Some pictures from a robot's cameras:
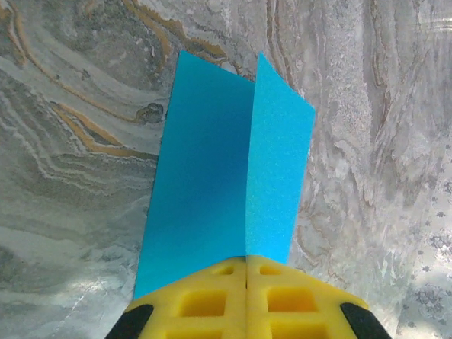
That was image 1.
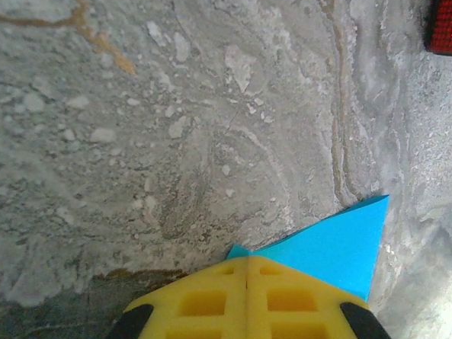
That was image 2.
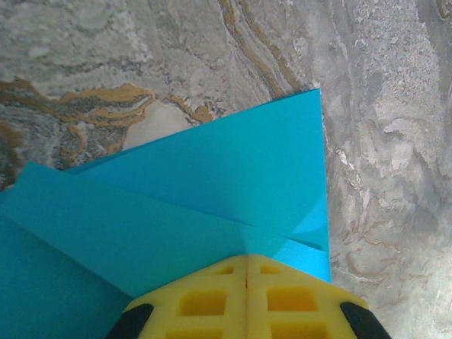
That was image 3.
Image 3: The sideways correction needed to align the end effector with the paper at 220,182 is six millimetres left.
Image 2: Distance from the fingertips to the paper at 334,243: forty-seven millimetres.
